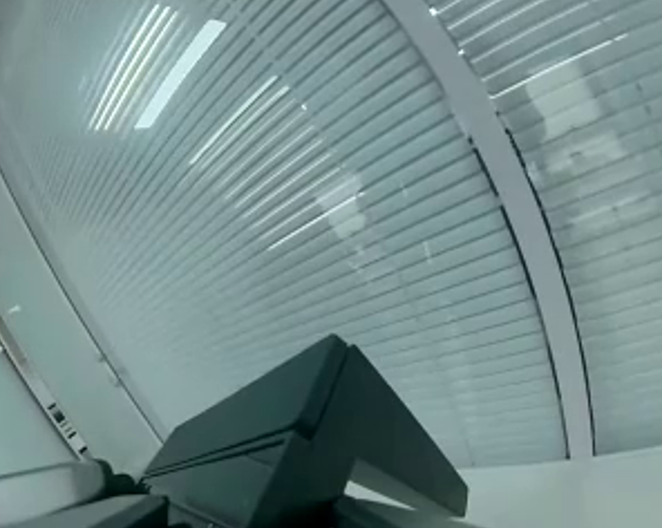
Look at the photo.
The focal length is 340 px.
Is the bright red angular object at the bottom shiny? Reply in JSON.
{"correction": "The angular object at the bottom is dark, nearly black, not bright red."}
Camera-to-spot at (303, 426) range, in centimetres? Return JSON.
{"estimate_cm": 8.4}
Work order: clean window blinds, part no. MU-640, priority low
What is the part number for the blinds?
The part number is MU-640.
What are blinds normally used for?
They are used to control light and give privacy at a window.
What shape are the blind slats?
Long, thin strips
